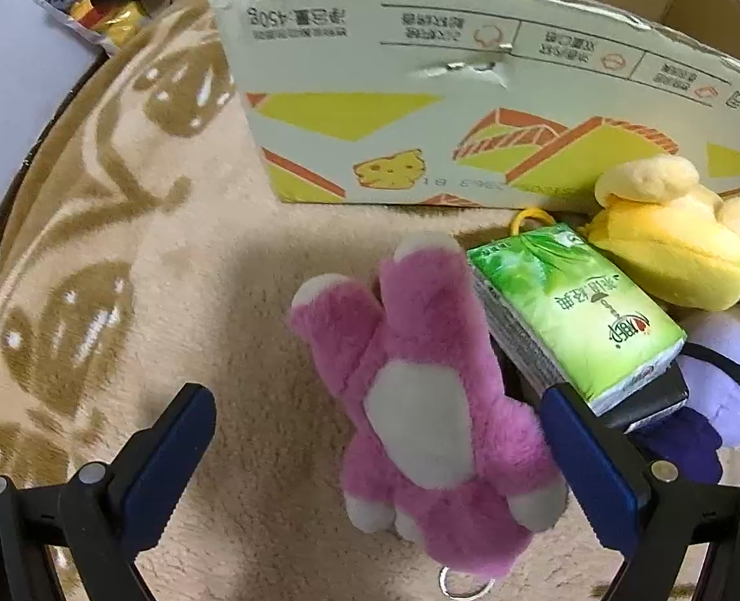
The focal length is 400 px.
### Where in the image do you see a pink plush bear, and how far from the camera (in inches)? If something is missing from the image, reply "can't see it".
x=430, y=415, 4 inches

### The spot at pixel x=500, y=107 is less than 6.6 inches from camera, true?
Yes

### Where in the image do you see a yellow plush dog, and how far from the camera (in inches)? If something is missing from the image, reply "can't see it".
x=676, y=240, 4 inches

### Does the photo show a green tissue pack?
Yes

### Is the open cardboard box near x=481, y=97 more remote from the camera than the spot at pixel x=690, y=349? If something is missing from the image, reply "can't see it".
No

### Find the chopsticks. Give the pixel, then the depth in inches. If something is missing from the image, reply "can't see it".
can't see it

